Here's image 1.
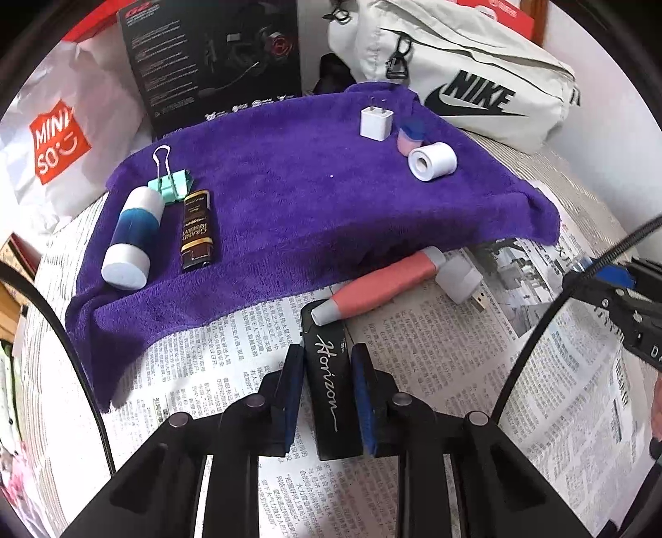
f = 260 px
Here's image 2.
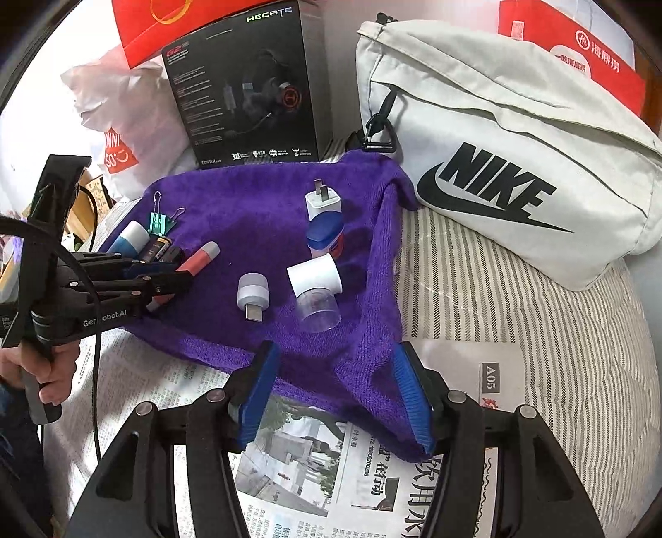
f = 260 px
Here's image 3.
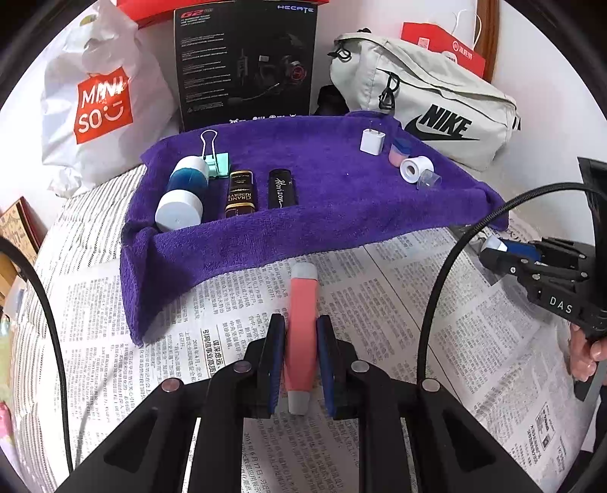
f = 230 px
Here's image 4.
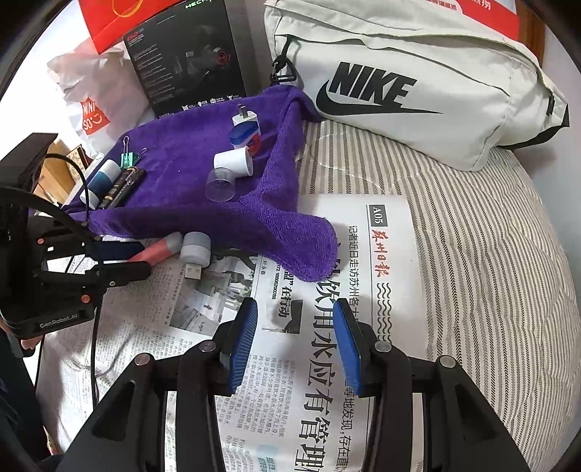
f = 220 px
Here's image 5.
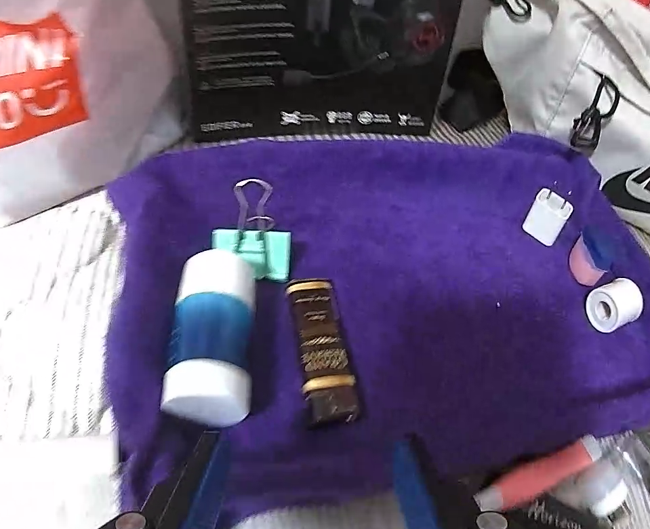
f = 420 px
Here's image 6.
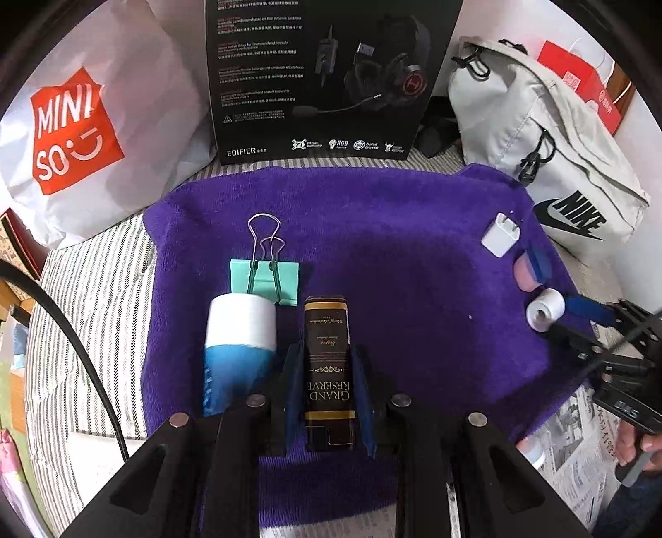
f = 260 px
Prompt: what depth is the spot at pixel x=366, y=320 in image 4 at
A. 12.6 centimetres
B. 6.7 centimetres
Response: A. 12.6 centimetres

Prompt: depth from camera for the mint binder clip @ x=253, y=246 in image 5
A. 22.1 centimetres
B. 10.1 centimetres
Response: A. 22.1 centimetres

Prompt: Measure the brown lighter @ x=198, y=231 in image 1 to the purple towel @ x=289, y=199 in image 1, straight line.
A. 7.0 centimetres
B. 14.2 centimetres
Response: A. 7.0 centimetres

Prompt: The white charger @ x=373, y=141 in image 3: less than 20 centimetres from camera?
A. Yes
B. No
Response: B. No

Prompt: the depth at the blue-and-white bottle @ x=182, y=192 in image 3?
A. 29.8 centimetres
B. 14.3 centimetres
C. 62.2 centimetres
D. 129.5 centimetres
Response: B. 14.3 centimetres

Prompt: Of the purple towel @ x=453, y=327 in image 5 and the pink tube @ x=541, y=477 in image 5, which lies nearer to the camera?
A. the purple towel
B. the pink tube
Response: B. the pink tube

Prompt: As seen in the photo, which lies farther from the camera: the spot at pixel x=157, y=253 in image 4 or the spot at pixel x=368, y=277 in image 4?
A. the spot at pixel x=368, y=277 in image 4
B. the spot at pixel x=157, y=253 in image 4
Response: B. the spot at pixel x=157, y=253 in image 4

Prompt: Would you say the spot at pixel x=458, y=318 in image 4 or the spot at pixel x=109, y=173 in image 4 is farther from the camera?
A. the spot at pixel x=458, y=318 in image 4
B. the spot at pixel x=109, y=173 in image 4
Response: B. the spot at pixel x=109, y=173 in image 4

